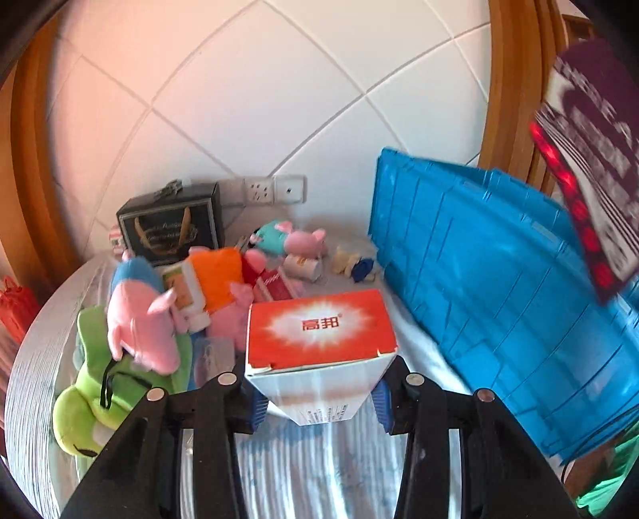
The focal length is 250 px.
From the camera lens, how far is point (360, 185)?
69.2 centimetres

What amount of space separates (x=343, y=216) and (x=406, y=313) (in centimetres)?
39.1

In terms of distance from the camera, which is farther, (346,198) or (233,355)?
(346,198)

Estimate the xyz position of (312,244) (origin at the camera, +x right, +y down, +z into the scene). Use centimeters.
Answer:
(-1.0, -5.8, 56.0)

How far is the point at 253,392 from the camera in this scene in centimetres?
7.7

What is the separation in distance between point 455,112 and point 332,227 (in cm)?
58.0

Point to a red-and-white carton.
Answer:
(320, 351)

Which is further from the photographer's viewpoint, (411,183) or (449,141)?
(449,141)

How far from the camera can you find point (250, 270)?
15.51 inches

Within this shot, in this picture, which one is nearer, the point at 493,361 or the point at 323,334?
the point at 323,334

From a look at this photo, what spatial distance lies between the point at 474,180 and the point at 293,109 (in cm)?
49.8

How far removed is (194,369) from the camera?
0.28 metres

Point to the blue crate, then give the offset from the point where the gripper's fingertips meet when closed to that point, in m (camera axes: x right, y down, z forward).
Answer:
(479,272), offset (0.202, -0.031, 0.128)

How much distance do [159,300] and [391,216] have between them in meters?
0.41

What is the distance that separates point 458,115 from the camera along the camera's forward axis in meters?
0.59

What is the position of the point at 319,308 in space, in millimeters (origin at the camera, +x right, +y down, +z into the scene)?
(1, 13, 79)

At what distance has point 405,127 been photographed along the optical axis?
607 millimetres

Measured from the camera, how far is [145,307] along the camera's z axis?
0.22 meters

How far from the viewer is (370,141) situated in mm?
619
